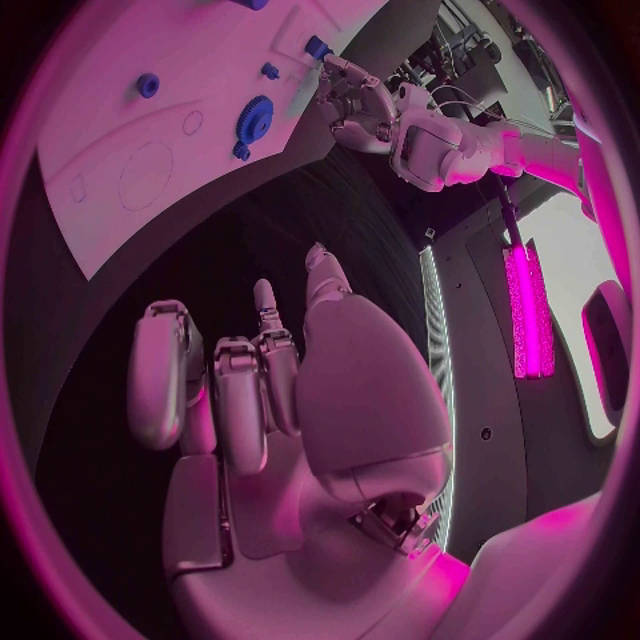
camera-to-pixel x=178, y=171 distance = 14 cm
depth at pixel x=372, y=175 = 228 cm
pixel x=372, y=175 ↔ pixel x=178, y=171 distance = 285 cm
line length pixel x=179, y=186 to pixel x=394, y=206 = 293 cm
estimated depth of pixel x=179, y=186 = 16 cm
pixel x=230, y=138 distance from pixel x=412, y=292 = 188 cm
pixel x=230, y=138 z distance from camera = 18 cm
